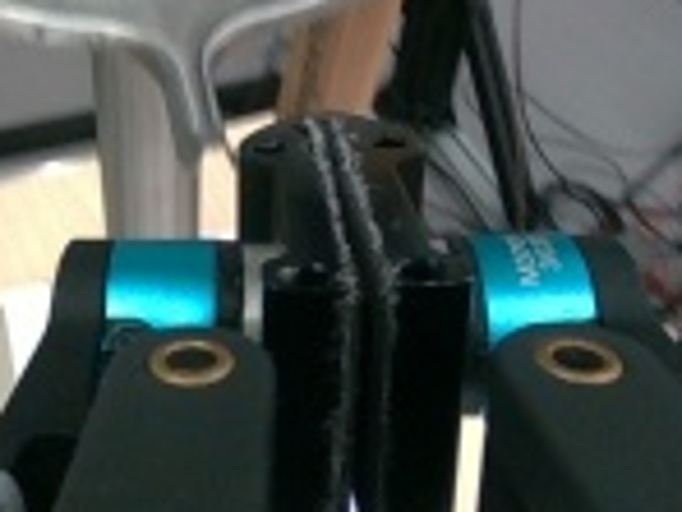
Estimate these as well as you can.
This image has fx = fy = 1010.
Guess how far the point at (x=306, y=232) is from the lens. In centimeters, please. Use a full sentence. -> Seen from the camera, the point at (x=306, y=232) lies at a depth of 9.3 cm.
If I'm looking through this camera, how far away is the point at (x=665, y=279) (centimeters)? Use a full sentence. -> The point at (x=665, y=279) sits 149.4 cm from the camera.
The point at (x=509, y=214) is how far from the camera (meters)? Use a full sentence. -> Looking through the camera, the point at (x=509, y=214) is about 1.491 m away.
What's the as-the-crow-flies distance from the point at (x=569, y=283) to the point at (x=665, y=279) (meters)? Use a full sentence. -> A string stretched from the point at (x=569, y=283) to the point at (x=665, y=279) would measure 1.468 m.
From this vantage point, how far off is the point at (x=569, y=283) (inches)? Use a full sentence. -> The point at (x=569, y=283) sits 3.6 in from the camera.
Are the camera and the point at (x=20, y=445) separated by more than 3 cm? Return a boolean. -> True
